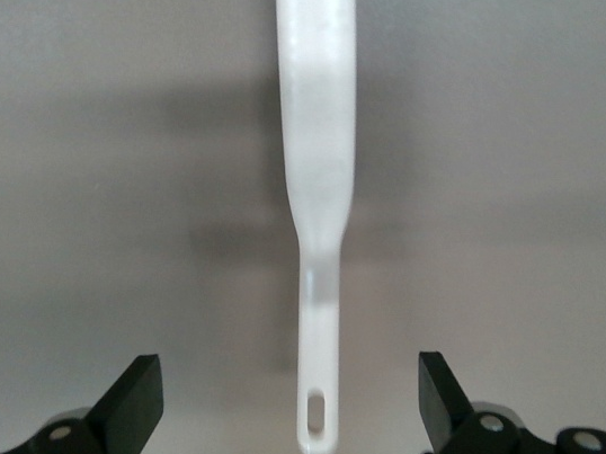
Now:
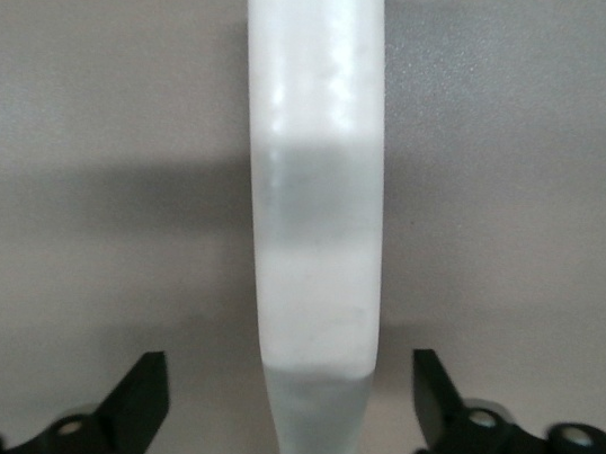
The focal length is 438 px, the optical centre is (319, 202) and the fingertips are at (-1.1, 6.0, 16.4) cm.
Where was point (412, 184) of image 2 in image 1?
[382, 91]
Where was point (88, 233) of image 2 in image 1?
[155, 137]
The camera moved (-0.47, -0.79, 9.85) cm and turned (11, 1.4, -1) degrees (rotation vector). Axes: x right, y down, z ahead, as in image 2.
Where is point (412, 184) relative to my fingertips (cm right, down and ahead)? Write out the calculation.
Same point in image 1: (382, 91)
Lens distortion: small
With the camera's turn undone = (382, 91) rotated by (-11, -1.4, 1) degrees = (371, 179)
Parallax in x = 371 - 412 = -41 px
Pixels from centre = 371 - 319 = 52 px
Depth = (focal length * move right - pixels from centre * move ahead) / parallax = (438 * (-0.47) - 52 * 9.85) / (-41) = (-205.86 - 512.2) / (-41) = -718.06 / (-41) = 17.5 cm
Right of the camera = (x - centre x) * depth / focal length = (412 - 319) * 17.5 / 438 = 3.7 cm
Down from the camera = (y - centre y) * depth / focal length = (184 - 202) * 17.5 / 438 = -0.7 cm
Offset = (right, down, depth) - fingertips = (3.7, -0.7, 17.5) - (-1.1, 6.0, 16.4) = (4.8, -6.7, 1.1) cm
If I closed now, would that point be between the fingertips? no
